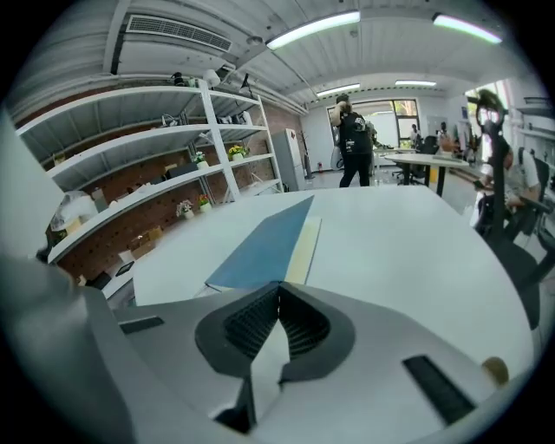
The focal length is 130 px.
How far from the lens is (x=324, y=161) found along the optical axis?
185.07 inches

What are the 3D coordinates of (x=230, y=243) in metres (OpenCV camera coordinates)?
(-0.113, 0.057, 0.293)

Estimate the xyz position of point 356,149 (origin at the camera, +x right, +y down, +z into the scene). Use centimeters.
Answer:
(108.4, -95.8, 153.1)

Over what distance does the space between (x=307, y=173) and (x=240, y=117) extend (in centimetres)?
339.2

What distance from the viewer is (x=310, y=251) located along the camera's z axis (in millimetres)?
204

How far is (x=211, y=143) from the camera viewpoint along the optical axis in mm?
1655

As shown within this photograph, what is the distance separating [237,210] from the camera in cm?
52.9

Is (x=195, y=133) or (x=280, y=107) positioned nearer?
(x=195, y=133)

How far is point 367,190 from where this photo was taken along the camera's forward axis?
38.1cm

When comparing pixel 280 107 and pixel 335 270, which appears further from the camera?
pixel 280 107

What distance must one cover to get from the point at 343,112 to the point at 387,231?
1.998 meters

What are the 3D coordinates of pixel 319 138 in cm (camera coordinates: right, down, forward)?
(153.9, -301.7, 433.9)

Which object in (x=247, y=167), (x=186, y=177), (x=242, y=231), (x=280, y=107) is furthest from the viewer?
(x=280, y=107)

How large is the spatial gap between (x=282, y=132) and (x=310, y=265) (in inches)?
116.04

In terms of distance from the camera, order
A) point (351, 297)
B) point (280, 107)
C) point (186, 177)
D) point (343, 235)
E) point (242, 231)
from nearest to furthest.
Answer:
point (351, 297), point (343, 235), point (242, 231), point (186, 177), point (280, 107)

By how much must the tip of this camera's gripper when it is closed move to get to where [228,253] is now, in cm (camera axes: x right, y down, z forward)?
(-9.5, 1.8, 14.7)

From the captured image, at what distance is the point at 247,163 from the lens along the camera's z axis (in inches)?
91.41

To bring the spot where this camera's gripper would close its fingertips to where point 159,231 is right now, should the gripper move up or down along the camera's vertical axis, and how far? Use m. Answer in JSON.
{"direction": "down", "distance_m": 0.066}

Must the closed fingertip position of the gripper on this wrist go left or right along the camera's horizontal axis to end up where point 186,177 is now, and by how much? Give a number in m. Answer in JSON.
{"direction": "left", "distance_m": 0.747}

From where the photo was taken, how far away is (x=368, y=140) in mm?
1450

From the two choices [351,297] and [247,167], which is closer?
[351,297]

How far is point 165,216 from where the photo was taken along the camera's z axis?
1.249m

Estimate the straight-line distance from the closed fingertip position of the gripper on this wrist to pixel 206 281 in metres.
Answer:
0.147

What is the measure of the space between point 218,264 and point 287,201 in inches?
12.41

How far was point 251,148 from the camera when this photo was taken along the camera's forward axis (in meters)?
2.456

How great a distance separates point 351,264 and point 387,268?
0.047 metres

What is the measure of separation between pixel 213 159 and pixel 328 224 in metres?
2.063
